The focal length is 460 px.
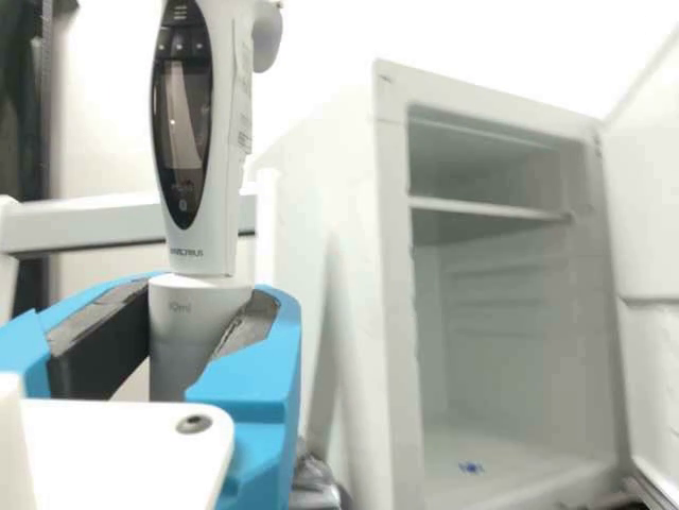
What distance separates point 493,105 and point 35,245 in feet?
1.543

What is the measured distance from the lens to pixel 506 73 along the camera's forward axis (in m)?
0.688

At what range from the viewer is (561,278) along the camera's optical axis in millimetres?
583

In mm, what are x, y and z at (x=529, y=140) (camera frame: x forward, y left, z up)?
(539, -215, 132)

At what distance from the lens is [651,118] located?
42.9 cm

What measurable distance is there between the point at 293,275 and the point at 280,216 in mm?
124

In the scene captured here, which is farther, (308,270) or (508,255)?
(508,255)

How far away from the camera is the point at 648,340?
0.464 metres

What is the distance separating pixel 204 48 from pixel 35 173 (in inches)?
55.30

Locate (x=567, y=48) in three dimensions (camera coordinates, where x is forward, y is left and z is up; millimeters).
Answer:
(602, -287, 266)

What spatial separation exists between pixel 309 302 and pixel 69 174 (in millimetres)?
1107

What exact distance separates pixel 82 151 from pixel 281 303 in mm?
1408

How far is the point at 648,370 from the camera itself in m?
0.468

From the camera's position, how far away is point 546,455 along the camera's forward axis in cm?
54.9

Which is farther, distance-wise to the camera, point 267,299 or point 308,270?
point 308,270

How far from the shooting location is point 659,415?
0.451 m

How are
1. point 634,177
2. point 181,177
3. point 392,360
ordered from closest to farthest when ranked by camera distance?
1. point 181,177
2. point 392,360
3. point 634,177

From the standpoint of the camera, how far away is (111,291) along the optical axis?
12.0cm

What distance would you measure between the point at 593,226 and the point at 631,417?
21.6 cm

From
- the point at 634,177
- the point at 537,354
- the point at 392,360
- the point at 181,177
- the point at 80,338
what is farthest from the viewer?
the point at 537,354

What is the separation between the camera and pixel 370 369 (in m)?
0.397

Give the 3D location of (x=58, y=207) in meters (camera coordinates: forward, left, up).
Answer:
(0.455, 0.277, 0.046)

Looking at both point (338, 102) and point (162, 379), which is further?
point (338, 102)
